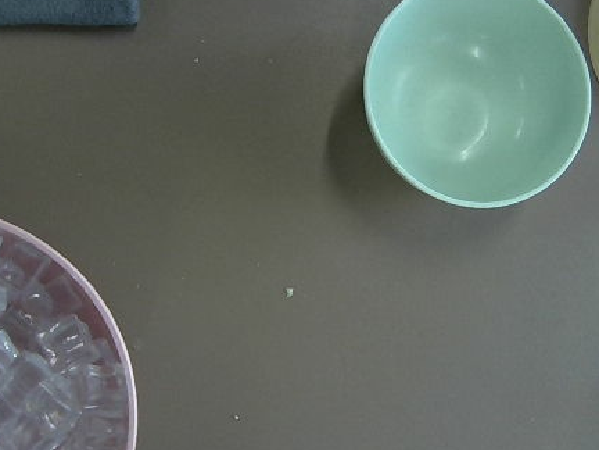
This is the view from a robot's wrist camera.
Check whether the distance from the camera to pixel (46, 122) exceeds 27 centimetres. (yes/no) yes
Check whether the distance from the camera to pixel (78, 35) exceeds 70 centimetres. (yes/no) no
Check whether the distance from the camera to pixel (289, 435) exceeds 90 centimetres. (yes/no) no
Check whether the distance from the camera to pixel (113, 85) exceeds 70 centimetres. (yes/no) no
Check whether the distance from the camera to pixel (82, 286) exceeds 20 centimetres. (yes/no) yes
Check whether the distance from the camera to pixel (369, 336) exceeds 22 centimetres. (yes/no) yes
What's the distance from my viewpoint to pixel (101, 415), in cm? about 32.5 centimetres
